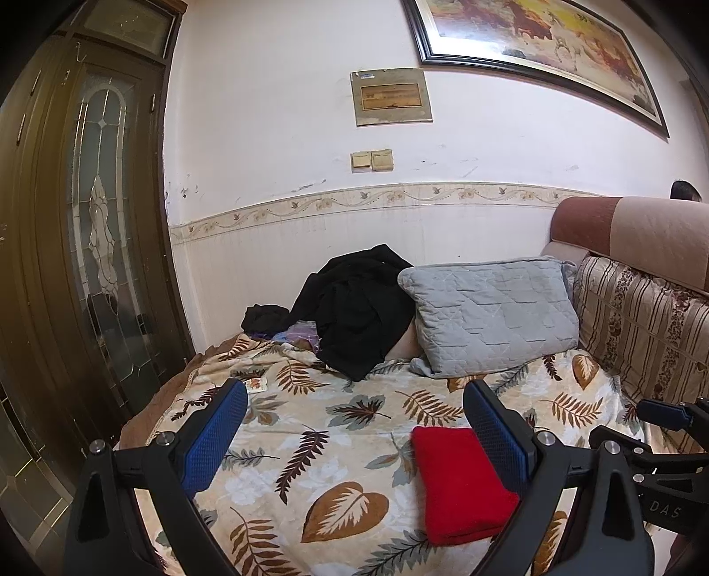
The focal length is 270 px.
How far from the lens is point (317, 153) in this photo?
3.353 feet

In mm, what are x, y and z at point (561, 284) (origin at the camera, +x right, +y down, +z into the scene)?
(721, -72, 738)

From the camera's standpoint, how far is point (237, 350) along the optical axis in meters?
0.893

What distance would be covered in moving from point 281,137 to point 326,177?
11.63 inches

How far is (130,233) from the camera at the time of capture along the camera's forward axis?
0.877m

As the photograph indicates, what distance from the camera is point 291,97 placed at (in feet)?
3.095

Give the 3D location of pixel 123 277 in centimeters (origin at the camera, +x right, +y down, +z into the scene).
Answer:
(-98.3, -11.9, 85.3)

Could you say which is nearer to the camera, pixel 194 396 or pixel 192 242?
pixel 194 396

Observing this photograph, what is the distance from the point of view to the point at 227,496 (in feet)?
1.211

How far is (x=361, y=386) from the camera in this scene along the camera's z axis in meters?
0.740

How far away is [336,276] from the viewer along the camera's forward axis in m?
1.014

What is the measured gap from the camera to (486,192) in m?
0.978

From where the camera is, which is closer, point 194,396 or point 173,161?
point 194,396

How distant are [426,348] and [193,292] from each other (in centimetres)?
121.4

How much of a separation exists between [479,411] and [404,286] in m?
0.753

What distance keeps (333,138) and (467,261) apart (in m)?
0.775

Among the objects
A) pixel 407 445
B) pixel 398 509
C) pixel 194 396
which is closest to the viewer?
pixel 398 509

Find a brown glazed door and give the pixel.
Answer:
(89, 247)
